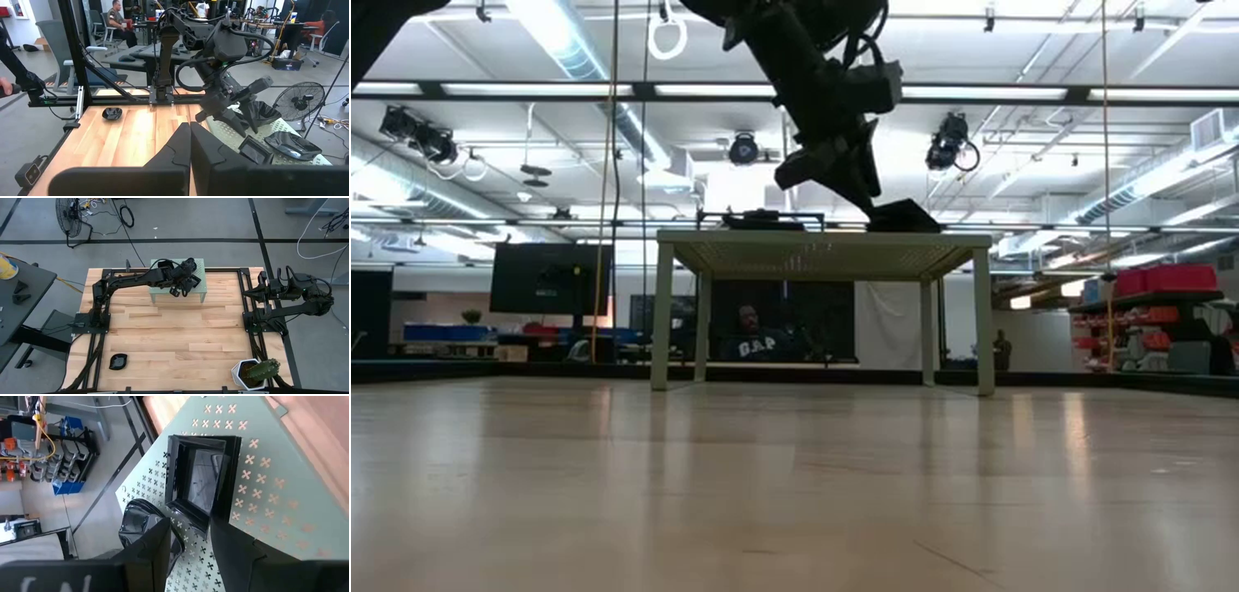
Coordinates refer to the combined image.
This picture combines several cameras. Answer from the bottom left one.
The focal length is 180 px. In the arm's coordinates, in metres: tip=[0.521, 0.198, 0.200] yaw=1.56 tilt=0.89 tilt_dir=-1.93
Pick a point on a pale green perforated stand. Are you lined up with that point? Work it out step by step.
Pale green perforated stand: at (262, 505)
Spot straight below the gripper: (234, 516)
Gap right in the picture ≈ 0.021 m
Gap up in the picture ≈ 0.011 m
Picture right, in the arm's axes = (cos(yaw), sin(yaw)) = (cos(1.56), sin(1.56)) = (0.011, 1.000)
Picture up, in the arm's axes = (-sin(yaw), cos(yaw)) = (-1.000, 0.011)
Move = gap right × picture right + gap up × picture up = 0.021 × (0.011, 1.000) + 0.011 × (-1.000, 0.011) = (-0.011, 0.021) m
New position = tip + move = (0.521, 0.198) + (-0.011, 0.021) = (0.510, 0.219) m
Distance to move = √((-0.011)² + 0.021²) = 0.024 m
Lined up (within 0.02 m)? 0.024 ≥ 0.02, so no
